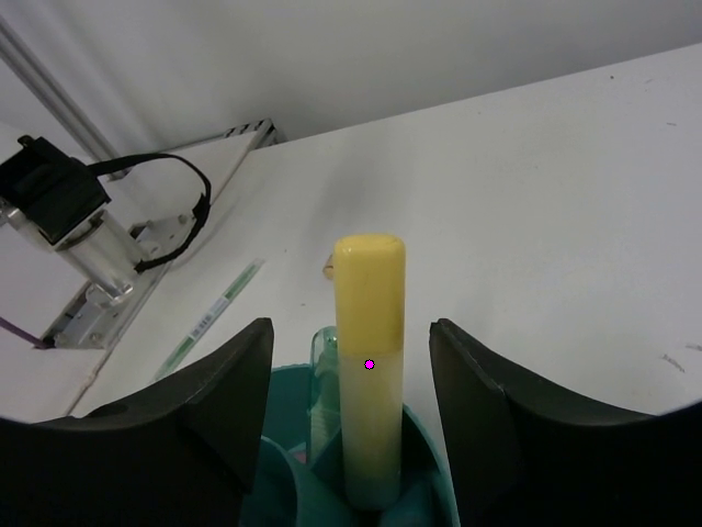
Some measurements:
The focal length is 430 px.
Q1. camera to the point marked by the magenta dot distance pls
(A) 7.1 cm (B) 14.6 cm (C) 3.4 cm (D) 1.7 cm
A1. B

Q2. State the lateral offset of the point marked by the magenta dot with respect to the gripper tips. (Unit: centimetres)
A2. Right by 0.6 cm

